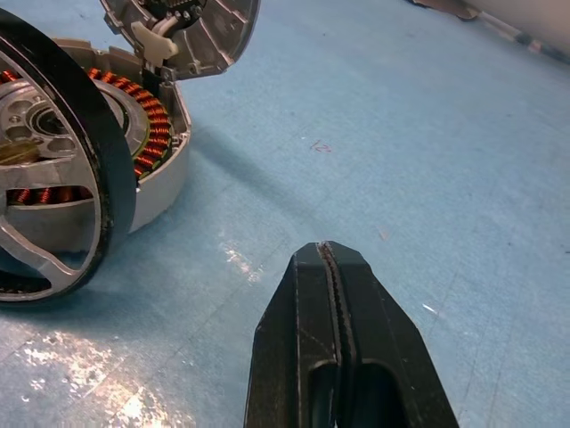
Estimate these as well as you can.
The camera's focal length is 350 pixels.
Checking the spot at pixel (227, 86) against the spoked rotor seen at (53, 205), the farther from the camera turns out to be the spot at pixel (227, 86).
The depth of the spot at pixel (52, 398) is 4.2 inches.
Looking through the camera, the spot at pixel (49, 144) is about 5.0 inches away.
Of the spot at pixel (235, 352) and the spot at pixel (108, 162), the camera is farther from the spot at pixel (235, 352).
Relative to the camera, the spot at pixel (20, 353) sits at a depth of 4.4 inches.
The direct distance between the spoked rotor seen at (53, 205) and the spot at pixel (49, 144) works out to 1.2 inches.
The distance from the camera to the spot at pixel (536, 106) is 12.9 inches.
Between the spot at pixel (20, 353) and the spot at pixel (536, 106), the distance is 16.3 inches.
